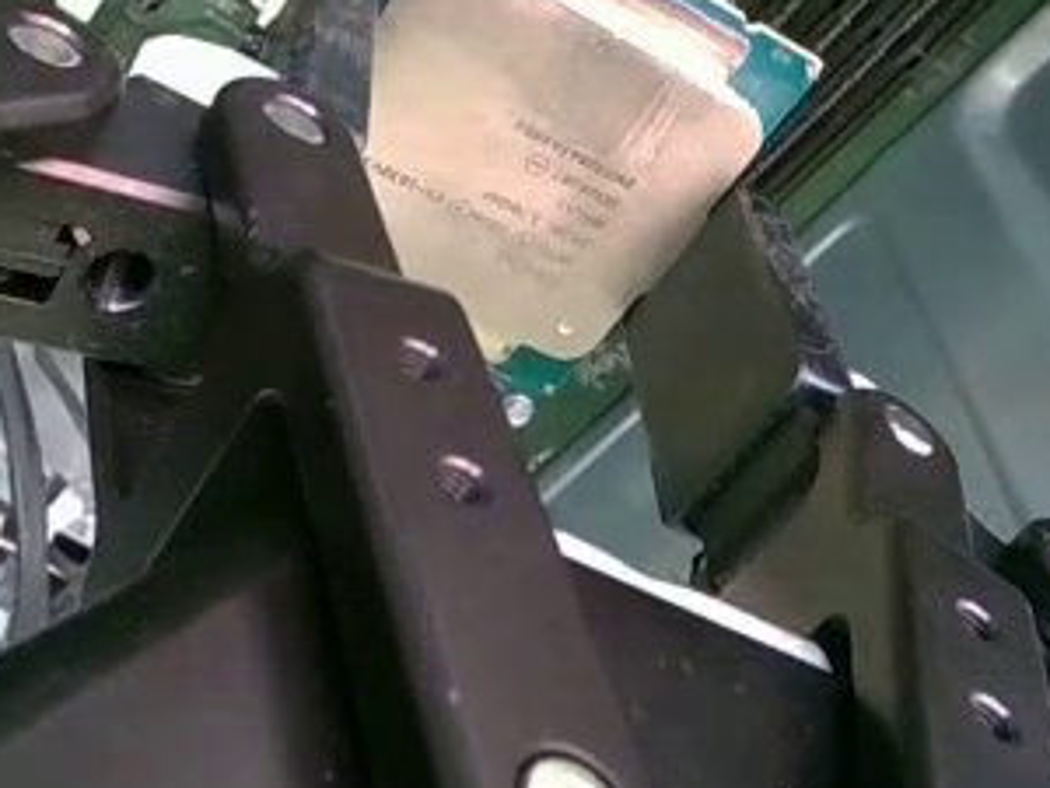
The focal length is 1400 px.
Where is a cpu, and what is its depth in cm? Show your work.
Position in the image: (551, 127)
Endpoints: (372, 35), (694, 226)
Span in pixels = sqrt((694 - 372)^2 + (226 - 35)^2) = 374 px
Real span ≈ 4.2 cm
Distance from the camera = focal length * real span / span in pixels = 1400 * 4.2 / 374 = 15.7 cm
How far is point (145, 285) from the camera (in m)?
0.106
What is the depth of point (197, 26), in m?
0.271
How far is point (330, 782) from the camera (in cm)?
6.5
